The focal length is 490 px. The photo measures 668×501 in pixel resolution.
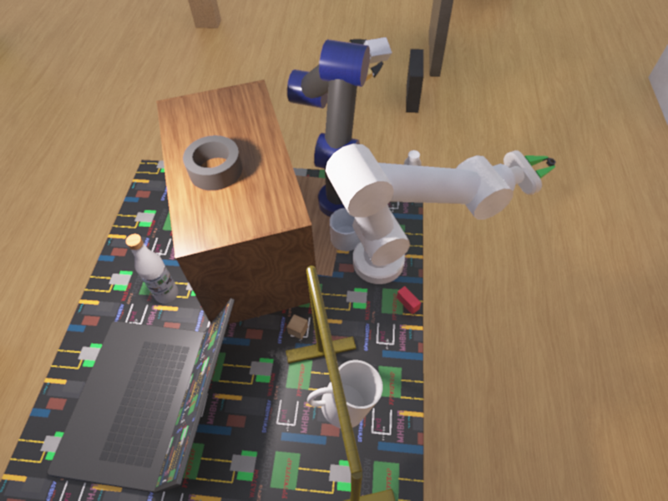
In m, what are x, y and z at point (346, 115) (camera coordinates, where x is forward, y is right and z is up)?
(1.150, 0.030, 0.314)

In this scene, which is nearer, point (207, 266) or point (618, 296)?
point (207, 266)

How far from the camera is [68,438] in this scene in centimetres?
104.1

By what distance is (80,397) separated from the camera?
1091mm

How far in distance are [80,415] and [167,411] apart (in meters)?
0.188

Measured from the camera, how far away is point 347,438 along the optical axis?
688mm

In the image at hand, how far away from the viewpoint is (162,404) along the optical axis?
107.7cm

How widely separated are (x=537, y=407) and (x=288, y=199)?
1.199 m

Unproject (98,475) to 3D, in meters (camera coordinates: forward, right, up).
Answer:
(0.999, -0.477, -0.455)

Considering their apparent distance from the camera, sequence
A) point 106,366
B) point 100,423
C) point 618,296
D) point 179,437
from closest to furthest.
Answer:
point 179,437 < point 100,423 < point 106,366 < point 618,296

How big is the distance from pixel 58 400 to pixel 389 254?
0.814m

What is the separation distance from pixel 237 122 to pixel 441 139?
4.854 ft

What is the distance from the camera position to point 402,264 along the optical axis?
4.070 ft

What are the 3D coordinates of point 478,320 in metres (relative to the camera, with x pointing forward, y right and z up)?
(1.851, 0.543, -0.261)

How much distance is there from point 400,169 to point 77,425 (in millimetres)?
873

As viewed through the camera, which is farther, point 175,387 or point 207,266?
point 175,387

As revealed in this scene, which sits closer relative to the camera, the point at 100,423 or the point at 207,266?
the point at 207,266

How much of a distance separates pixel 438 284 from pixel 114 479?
4.323ft

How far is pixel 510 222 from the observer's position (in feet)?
6.900

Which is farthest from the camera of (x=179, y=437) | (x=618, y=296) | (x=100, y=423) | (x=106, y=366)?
(x=618, y=296)

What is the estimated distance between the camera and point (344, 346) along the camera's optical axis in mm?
1141

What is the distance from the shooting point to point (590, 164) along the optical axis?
227.7 cm

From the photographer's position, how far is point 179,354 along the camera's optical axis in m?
1.142
